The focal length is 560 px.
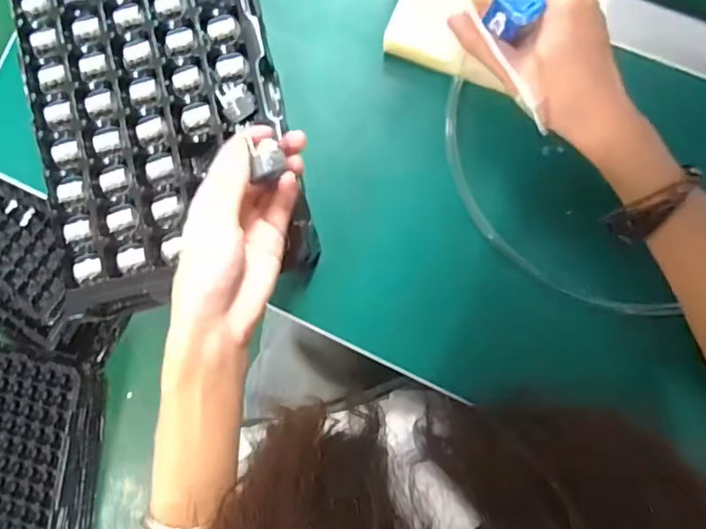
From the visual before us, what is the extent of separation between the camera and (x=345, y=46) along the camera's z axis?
0.452 m

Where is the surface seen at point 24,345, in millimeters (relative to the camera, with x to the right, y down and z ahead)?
(-660, 159, 1082)

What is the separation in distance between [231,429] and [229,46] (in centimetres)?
28.8

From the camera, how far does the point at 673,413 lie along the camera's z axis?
16.38 inches

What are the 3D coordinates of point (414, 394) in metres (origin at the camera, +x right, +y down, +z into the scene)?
(0.051, 0.112, 0.510)

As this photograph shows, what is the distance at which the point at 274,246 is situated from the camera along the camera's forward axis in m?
0.365

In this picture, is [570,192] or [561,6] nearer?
[561,6]

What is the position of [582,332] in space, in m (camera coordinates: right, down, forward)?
(0.168, 0.048, 0.442)

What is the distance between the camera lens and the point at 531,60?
14.28 inches

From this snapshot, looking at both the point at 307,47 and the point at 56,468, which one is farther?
the point at 56,468

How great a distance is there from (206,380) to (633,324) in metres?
0.302

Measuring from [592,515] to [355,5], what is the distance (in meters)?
0.423

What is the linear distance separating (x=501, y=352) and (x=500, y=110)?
0.619ft

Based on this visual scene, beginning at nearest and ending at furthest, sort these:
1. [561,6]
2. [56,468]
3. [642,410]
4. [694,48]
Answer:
[561,6]
[642,410]
[694,48]
[56,468]

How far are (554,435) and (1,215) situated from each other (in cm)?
106.6

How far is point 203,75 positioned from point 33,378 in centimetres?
91.6

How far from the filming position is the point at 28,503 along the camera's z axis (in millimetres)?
1101

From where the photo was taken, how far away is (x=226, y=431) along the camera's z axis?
358 mm

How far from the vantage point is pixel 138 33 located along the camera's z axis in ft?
1.414

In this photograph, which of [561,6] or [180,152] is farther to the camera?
[180,152]

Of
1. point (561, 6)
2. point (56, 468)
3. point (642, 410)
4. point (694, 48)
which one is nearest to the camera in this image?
point (561, 6)

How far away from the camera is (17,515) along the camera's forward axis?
110.4 centimetres

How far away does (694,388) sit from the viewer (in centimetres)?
41.1
